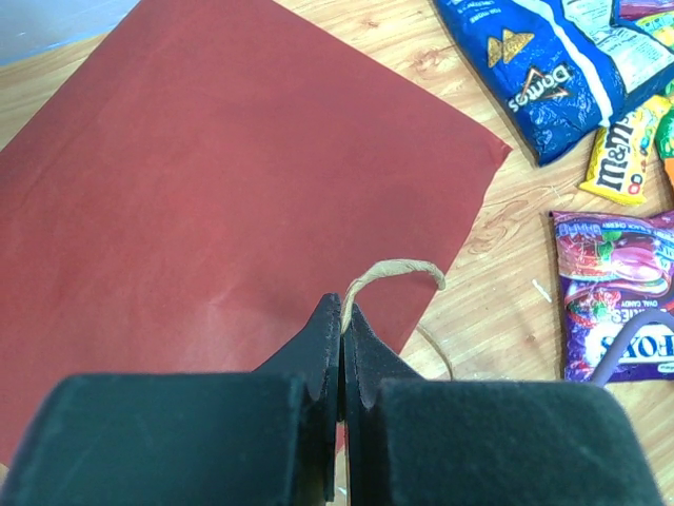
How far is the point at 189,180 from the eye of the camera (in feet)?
1.229

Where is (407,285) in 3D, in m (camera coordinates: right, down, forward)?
(0.058, 0.026, 0.376)

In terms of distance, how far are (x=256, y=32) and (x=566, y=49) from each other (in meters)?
0.302

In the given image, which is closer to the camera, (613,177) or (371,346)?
(371,346)

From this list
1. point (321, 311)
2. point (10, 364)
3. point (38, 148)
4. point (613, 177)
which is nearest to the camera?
point (321, 311)

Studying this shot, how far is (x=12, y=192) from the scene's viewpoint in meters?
0.355

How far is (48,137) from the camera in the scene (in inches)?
14.45

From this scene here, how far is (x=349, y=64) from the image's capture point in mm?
416

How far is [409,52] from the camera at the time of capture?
1.398ft

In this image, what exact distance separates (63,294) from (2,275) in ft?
0.172

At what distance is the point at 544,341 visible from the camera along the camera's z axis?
1.259ft

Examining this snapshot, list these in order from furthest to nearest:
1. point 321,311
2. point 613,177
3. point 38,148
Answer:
point 613,177 → point 38,148 → point 321,311

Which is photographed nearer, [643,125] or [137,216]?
[137,216]

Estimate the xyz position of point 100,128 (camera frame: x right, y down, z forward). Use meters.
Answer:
(-0.223, -0.118, 0.374)

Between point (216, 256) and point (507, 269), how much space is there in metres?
0.271

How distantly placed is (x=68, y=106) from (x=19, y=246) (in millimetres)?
134

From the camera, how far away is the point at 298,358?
89 millimetres

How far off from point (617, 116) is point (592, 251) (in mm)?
147

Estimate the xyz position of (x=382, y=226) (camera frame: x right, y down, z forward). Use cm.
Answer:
(3.7, -2.9, 38.8)

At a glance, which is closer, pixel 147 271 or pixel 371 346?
pixel 371 346

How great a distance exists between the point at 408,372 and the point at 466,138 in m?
0.374

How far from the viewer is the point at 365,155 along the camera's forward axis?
0.400m

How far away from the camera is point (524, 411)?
33 mm
